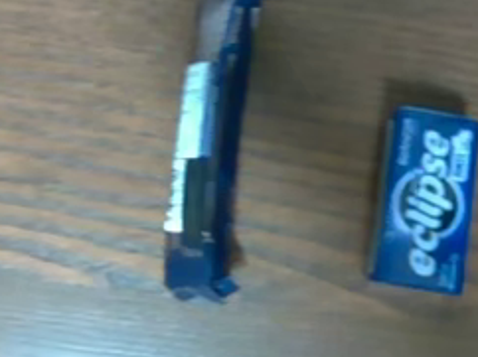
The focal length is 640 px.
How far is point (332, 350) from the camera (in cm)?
28.5
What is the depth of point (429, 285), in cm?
26.7
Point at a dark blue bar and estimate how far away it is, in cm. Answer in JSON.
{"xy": [220, 137], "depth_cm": 27.1}
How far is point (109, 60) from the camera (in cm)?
29.9
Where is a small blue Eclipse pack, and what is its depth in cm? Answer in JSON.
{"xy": [425, 204], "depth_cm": 27.3}
